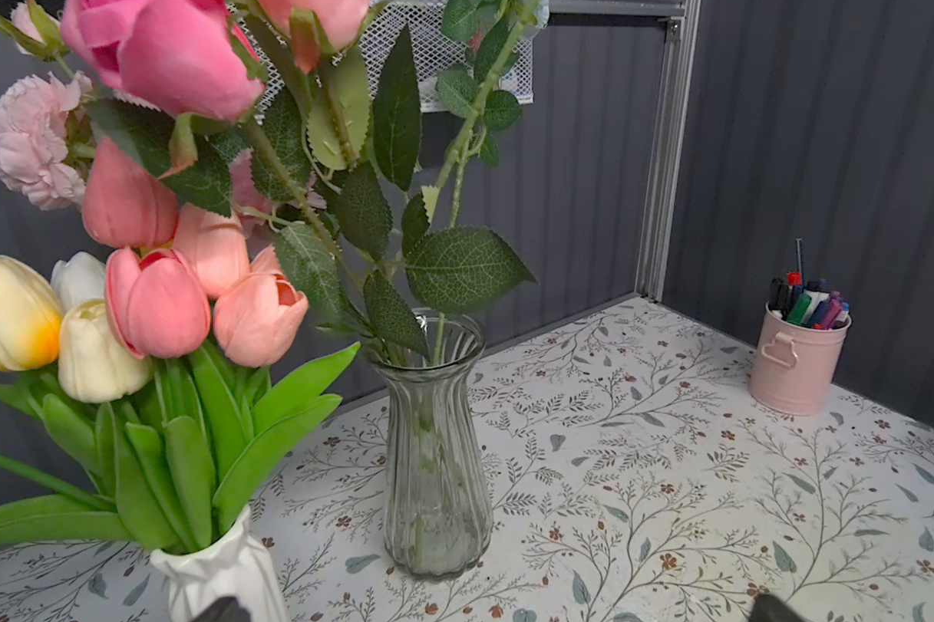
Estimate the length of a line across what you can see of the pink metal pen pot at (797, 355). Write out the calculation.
Real span ≈ 10.8 cm
Endpoints: (783, 412), (805, 328)
Span in pixels = √((805 - 783)² + (412 - 328)²) = 87 px
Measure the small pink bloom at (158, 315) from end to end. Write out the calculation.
Real span ≈ 4.1 cm
Endpoints: (158, 251), (158, 357)
Span in pixels = 357 - 251 = 106 px
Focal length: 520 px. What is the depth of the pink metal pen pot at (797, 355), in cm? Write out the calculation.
Distance = focal length × real span / span in pixels = 520 × 10.8 / 87 = 64.6 cm
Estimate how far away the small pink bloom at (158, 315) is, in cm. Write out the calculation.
Distance = focal length × real span / span in pixels = 520 × 4.1 / 106 = 20.1 cm
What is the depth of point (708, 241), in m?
0.893
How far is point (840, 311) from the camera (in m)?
0.617
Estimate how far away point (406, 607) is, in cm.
44.2
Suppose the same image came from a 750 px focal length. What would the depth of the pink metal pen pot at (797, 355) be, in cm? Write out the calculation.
Distance = focal length × real span / span in pixels = 750 × 10.8 / 87 = 93.1 cm
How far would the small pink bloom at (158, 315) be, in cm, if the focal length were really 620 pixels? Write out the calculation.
Distance = focal length × real span / span in pixels = 620 × 4.1 / 106 = 24.0 cm
